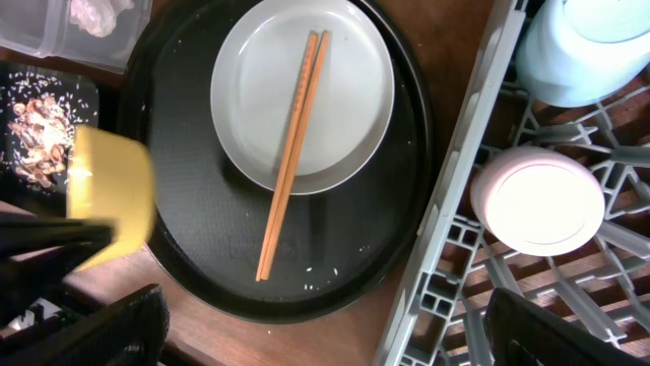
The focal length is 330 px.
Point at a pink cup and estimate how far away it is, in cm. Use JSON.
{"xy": [528, 207], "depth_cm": 18.1}
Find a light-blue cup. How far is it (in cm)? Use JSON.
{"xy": [588, 41], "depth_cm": 16.5}
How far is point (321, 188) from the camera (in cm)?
31.2
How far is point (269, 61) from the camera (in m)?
0.33
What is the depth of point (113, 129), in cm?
39.2
